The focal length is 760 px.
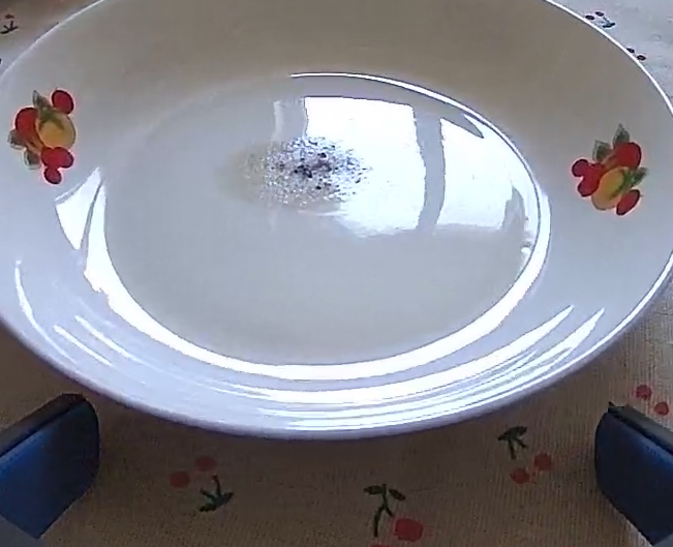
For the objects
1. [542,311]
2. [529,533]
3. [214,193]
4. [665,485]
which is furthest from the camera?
[214,193]

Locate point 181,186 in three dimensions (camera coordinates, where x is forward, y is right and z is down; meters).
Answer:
(0.207, -0.042, -0.023)

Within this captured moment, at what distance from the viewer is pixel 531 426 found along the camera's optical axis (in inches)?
6.19

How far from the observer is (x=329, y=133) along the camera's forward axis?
0.711 ft

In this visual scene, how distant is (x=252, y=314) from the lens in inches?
6.99

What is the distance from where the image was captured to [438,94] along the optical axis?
0.23m

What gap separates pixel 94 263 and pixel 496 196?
10.4cm

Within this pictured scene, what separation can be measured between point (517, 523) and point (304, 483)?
0.139ft

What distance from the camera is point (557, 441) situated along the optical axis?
0.15 metres

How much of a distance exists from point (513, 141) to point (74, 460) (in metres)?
0.15

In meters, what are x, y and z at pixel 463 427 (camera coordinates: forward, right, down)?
(0.157, 0.026, 0.032)

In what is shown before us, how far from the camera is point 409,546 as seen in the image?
0.457ft

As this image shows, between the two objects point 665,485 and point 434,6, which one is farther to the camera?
point 434,6

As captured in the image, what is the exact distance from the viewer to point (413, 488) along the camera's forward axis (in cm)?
14.8

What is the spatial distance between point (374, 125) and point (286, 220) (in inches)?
1.74

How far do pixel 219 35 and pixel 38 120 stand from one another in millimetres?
67

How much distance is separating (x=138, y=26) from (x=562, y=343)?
0.16m

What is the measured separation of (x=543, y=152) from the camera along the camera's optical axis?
8.14 inches

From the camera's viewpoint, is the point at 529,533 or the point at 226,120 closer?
the point at 529,533

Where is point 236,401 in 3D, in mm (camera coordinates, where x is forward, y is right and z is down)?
(141, -19, 24)

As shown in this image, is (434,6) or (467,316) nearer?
(467,316)

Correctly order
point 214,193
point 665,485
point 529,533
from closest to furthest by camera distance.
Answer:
point 665,485, point 529,533, point 214,193

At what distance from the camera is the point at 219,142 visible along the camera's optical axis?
0.22m
